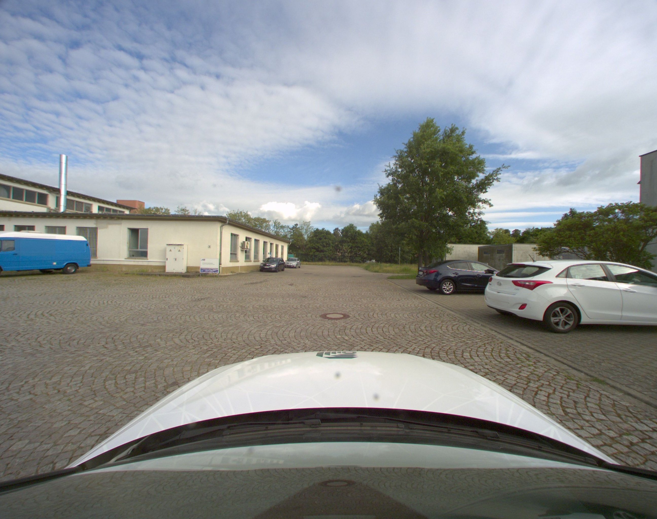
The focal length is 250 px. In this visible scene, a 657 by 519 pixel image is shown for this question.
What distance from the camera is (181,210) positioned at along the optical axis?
233ft

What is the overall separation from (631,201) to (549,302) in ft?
32.4

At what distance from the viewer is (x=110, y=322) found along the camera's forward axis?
221 inches

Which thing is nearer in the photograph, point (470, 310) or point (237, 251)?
point (470, 310)

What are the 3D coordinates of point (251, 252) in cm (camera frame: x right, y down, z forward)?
(-825, -60, 2472)

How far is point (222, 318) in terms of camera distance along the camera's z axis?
603 cm

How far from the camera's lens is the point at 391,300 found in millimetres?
8822

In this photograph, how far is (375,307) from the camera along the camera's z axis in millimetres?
7481

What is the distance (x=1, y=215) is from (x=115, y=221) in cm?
900

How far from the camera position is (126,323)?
5588mm

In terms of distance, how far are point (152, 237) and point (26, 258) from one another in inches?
239

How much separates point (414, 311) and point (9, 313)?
10294mm

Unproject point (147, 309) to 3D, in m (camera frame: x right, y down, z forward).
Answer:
(-5.33, 1.44, 7.04)

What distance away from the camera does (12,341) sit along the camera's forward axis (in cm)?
440

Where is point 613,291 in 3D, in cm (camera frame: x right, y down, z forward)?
(562, 66, 493)

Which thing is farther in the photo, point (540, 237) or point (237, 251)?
point (237, 251)

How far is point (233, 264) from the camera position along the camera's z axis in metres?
20.8

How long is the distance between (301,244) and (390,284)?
179 ft

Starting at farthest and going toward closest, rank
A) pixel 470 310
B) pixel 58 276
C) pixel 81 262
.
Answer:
pixel 81 262
pixel 58 276
pixel 470 310

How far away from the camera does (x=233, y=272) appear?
20469 mm

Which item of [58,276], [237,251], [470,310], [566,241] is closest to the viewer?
[470,310]

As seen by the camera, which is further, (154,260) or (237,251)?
(237,251)

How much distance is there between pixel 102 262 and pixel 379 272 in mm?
23810
